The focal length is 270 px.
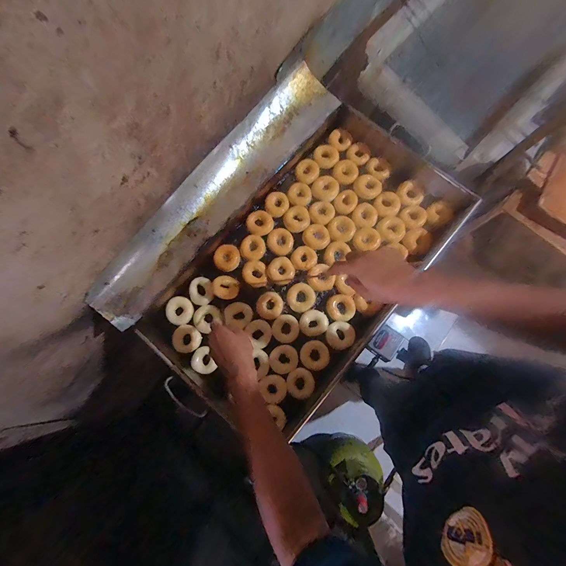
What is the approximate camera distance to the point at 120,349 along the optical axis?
0.965 metres

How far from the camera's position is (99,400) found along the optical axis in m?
0.862

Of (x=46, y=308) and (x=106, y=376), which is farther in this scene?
(x=106, y=376)

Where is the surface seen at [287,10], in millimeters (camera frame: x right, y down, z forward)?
(10, -586, 580)

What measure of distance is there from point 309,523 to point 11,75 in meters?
0.679

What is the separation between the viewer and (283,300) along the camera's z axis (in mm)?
747

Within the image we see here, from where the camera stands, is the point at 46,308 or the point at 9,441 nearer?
the point at 46,308

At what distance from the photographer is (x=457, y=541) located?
0.231m

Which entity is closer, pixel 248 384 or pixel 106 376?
pixel 248 384

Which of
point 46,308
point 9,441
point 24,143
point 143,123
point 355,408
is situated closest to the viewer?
point 24,143

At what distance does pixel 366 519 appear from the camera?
37.38 inches

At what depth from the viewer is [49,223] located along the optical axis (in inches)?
17.43

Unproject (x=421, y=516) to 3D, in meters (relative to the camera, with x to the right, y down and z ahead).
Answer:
(0.420, 0.713, 0.822)

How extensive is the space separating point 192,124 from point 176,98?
77 mm

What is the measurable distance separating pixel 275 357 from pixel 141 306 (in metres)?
0.367

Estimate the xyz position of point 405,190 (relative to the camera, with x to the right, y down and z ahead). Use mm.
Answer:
(366, -279, 809)

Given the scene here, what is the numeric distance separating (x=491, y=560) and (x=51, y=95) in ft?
2.109

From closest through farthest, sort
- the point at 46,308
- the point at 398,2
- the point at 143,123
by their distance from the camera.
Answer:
the point at 143,123 → the point at 46,308 → the point at 398,2

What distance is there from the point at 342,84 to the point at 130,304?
39.95 inches

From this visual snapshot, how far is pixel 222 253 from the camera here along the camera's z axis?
76.7 cm

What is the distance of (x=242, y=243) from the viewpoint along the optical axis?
784 millimetres

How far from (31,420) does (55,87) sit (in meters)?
0.776

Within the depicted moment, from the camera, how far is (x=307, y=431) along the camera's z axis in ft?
4.320
